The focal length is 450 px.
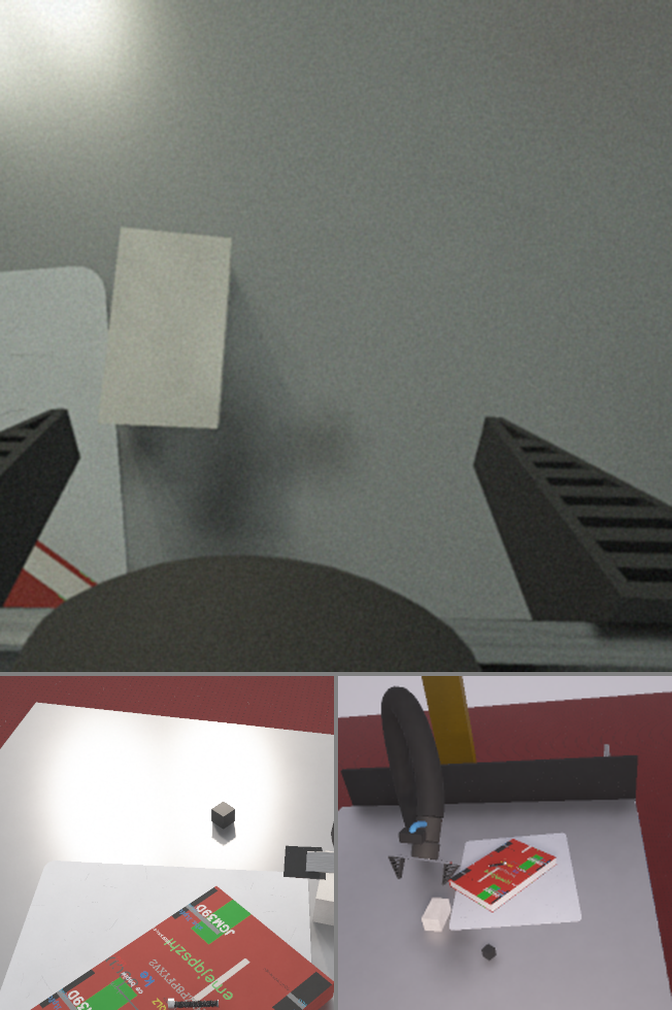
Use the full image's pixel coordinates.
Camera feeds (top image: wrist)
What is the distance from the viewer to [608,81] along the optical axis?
275 millimetres

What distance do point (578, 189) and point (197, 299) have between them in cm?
21.8

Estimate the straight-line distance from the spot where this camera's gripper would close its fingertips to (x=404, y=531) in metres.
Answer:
0.121

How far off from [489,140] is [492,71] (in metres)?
0.043

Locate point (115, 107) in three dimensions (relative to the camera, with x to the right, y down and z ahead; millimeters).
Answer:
(-106, -110, 205)

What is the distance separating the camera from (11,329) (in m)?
0.179

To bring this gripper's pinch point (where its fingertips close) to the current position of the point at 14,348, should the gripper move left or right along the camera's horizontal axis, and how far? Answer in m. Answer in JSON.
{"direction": "left", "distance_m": 0.121}

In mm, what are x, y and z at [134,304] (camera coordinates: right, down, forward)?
(-75, -12, 159)

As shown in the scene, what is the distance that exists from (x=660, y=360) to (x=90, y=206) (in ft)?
0.981

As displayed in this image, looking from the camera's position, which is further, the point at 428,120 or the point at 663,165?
the point at 663,165

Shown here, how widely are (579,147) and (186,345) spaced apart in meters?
0.242

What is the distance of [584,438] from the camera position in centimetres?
23.7

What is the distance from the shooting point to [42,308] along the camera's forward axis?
0.183 metres

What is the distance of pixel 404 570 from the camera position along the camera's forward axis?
0.674ft

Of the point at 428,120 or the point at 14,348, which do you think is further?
the point at 428,120

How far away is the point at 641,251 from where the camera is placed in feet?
0.860

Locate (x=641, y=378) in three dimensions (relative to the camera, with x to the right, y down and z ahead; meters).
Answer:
(0.159, 0.022, 0.250)

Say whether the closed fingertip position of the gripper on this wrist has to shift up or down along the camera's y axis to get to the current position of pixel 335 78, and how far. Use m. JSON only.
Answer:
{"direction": "up", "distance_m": 0.161}

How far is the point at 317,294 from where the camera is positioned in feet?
0.705

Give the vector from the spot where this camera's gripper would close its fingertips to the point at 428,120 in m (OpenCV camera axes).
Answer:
(0.064, -0.141, 0.128)

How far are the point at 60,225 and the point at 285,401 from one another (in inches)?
5.12

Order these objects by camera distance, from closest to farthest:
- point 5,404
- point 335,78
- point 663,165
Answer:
point 5,404 → point 335,78 → point 663,165

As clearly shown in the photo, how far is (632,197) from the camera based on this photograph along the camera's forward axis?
26.6cm

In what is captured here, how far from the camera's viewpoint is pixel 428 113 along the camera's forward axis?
24.4 cm

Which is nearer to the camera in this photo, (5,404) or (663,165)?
(5,404)

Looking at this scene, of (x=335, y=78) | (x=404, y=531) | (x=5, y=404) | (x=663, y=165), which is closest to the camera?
(x=5, y=404)

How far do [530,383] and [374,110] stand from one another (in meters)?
0.162
